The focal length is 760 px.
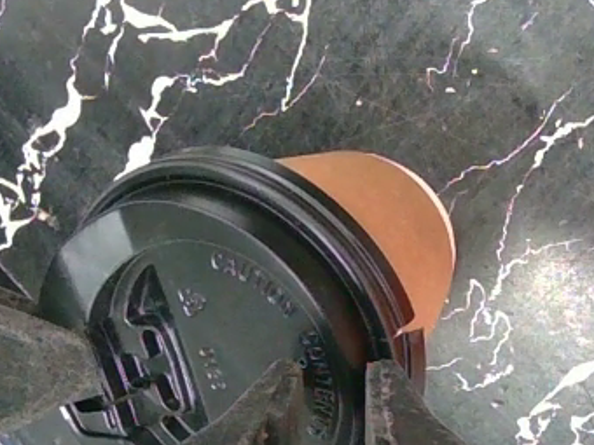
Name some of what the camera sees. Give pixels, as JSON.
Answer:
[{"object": "cup wall", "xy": [390, 232]}]

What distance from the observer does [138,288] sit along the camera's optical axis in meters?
0.17

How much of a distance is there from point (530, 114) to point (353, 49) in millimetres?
58

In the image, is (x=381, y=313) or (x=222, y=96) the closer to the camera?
(x=381, y=313)

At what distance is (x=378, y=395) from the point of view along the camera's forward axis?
12.1 cm

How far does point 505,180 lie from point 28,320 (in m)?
0.14

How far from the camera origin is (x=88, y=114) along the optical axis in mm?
289

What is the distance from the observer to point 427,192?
230 mm

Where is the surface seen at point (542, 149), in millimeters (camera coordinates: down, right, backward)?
(-21, 72, -218)

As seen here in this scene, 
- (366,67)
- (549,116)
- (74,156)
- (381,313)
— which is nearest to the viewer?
(381,313)

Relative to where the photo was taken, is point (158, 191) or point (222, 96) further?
point (222, 96)

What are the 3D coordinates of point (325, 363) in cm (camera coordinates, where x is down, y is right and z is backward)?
(2.8, 0.6, -14.7)

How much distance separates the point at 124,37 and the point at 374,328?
168mm

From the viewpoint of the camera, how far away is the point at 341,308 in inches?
5.74

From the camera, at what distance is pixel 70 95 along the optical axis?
290 millimetres

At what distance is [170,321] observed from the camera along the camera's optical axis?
16.6cm

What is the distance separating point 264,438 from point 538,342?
0.15 meters

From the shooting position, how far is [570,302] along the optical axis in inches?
8.85
